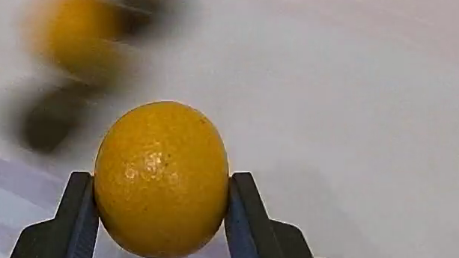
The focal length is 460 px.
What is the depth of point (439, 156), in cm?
18.9
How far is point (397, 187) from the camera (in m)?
0.185
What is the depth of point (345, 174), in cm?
19.4
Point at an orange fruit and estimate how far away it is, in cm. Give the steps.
Position in the image: (162, 169)
Edge pixels: (94, 179), (228, 179)
Span in pixels = 228 − 94 = 134 px
Physical span ≈ 3.4 cm
Distance = focal length × physical span / span in pixels = 460 × 3.4 / 134 = 11.7 cm
